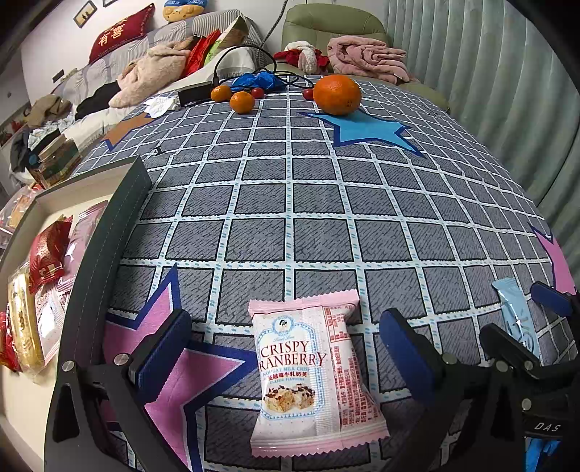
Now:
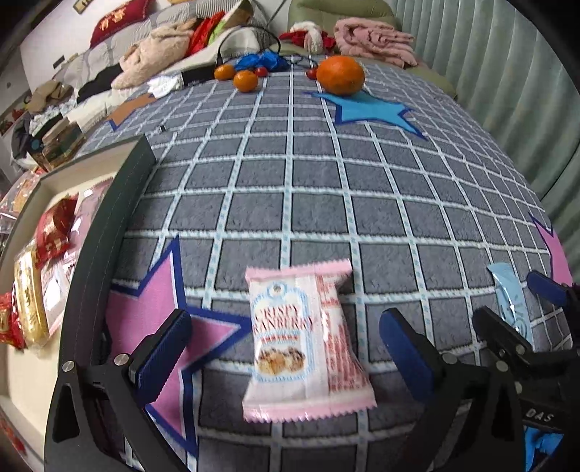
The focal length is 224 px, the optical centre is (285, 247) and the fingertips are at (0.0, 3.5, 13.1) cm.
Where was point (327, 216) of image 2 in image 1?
[330, 243]
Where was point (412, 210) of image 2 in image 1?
[416, 232]
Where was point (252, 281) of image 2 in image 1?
[255, 314]
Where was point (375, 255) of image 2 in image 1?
[381, 282]
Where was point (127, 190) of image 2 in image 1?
[123, 212]
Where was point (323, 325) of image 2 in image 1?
[333, 360]
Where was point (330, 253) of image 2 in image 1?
[336, 283]
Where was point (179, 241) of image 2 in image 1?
[177, 271]
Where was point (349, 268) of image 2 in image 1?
[356, 297]
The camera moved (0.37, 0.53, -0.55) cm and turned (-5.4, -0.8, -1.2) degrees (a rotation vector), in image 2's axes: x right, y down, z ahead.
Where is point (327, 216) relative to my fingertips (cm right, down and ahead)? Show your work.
Same point in image 1: (330, 243)
Lens distortion: small
Corrected for the turn = (330, 243) rotated by (5.4, 0.8, 1.2) degrees = (334, 223)
Shift in x = 334 - 327 = 7 px, too small to triangulate
Depth ≈ 14.4 cm
Right of the camera = (x - centre x) × depth / focal length = (327 - 285) × 14.4 / 224 = 2.7 cm
Down from the camera = (y - centre y) × depth / focal length = (216 - 247) × 14.4 / 224 = -2.0 cm
Offset = (right, down, depth) - fingertips = (2.7, -2.0, 14.4) - (0.0, 3.5, 13.1) = (2.7, -5.5, 1.3) cm
Between the fingers? no
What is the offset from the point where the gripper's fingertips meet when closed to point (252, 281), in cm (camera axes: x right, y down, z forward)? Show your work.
Same point in image 1: (255, 314)
Lens distortion: too large to triangulate
Depth ≈ 11.5 cm
Right of the camera = (x - centre x) × depth / focal length = (252 - 285) × 11.5 / 224 = -1.7 cm
Down from the camera = (y - centre y) × depth / focal length = (281 - 247) × 11.5 / 224 = 1.7 cm
Offset = (right, down, depth) - fingertips = (-1.7, 1.7, 11.5) - (0.0, 3.5, 13.1) = (-1.7, -1.8, -1.6) cm
Between the fingers? no
